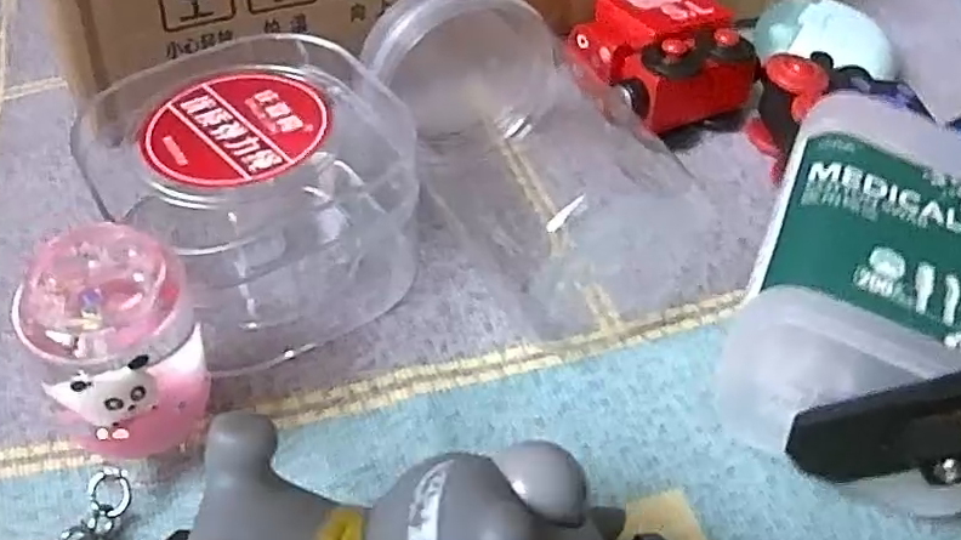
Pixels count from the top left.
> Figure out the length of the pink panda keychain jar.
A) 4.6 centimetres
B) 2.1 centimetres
A
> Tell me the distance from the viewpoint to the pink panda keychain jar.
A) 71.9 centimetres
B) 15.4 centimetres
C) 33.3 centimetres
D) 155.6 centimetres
B
